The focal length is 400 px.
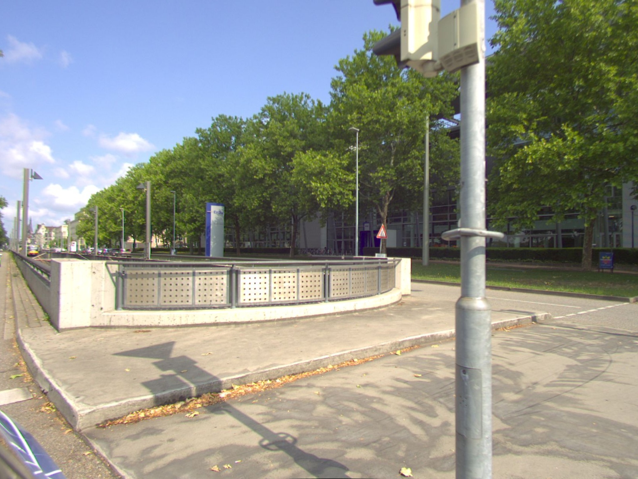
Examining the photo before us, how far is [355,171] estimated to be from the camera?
84.7ft

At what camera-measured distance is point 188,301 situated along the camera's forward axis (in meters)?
5.42

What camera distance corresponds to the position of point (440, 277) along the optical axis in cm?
799

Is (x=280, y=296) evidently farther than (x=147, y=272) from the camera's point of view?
No

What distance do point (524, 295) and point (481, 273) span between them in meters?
7.98

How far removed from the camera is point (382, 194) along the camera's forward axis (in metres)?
33.8

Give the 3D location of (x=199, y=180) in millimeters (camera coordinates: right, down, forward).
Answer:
(-14982, -7229, 51064)

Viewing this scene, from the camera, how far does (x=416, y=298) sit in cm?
703

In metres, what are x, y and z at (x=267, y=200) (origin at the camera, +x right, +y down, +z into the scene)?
(-4.56, -3.33, 35.74)

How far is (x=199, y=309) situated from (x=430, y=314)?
4050mm

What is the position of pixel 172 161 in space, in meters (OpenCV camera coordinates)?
(-21.68, -11.15, 59.96)

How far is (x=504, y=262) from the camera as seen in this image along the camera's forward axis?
31.0 metres

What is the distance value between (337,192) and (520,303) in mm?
14378

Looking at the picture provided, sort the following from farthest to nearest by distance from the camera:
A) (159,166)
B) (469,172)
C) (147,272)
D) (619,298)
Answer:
(159,166)
(147,272)
(469,172)
(619,298)

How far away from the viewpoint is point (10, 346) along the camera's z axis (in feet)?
24.3

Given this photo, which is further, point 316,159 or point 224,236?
point 224,236

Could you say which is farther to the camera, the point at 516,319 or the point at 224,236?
the point at 224,236

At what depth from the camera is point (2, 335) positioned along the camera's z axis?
27.9 ft

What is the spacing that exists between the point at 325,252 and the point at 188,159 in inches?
1062

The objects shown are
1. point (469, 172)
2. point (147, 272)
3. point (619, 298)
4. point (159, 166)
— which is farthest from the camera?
point (159, 166)

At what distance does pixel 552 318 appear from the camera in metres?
8.44

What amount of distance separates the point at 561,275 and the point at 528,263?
9065 mm

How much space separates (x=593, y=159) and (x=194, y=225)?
136 ft
